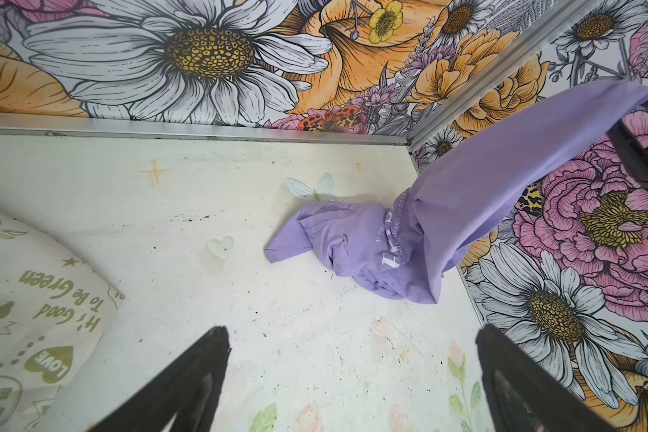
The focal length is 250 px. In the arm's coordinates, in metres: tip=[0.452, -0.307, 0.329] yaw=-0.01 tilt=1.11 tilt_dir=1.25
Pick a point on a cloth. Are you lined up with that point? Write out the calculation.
Cloth: pixel (394, 248)
Spot straight below the gripper: (218, 361)
Gap right in the picture: about 0.221 m
Gap up in the picture: about 0.151 m
Picture right, in the arm's axes = (cos(yaw), sin(yaw)) = (cos(-0.01), sin(-0.01)) = (1.000, -0.010)
Picture up, in the arm's axes = (-sin(yaw), cos(yaw)) = (0.010, 1.000)
Move = gap right * picture right + gap up * picture up = 0.221 * (1.000, -0.010) + 0.151 * (0.010, 1.000) = (0.223, 0.149) m
Target = tip + move = (0.452, -0.307) + (0.223, 0.149) = (0.675, -0.158) m
Distance to move = sqrt(0.223^2 + 0.149^2) = 0.268 m
Lined up (within 0.02 m)? 0.268 >= 0.02, so no
